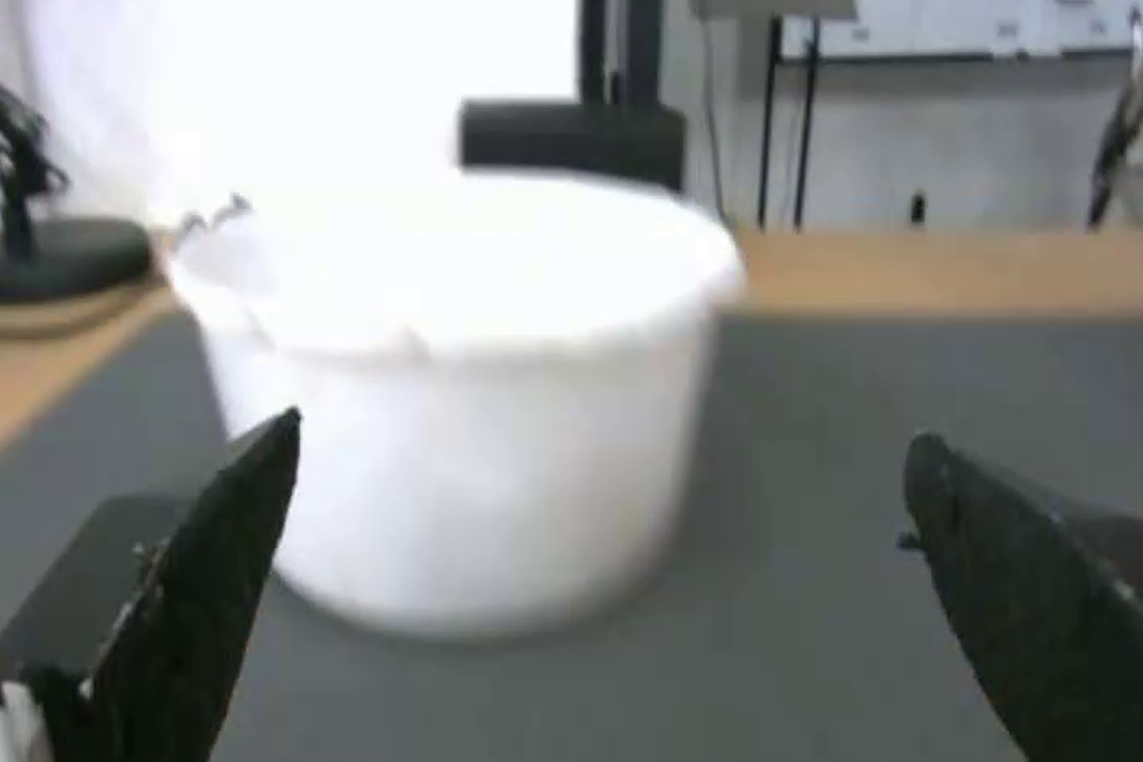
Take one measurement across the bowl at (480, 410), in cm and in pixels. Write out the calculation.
Physical size ≈ 21.9 cm
Opposite edges: (441, 181), (518, 634)
Size in the image = sqrt((518 - 441)^2 + (634 - 181)^2) = 459 px
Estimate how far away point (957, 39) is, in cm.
279.5
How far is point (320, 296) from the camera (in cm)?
40.6
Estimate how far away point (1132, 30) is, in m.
2.807
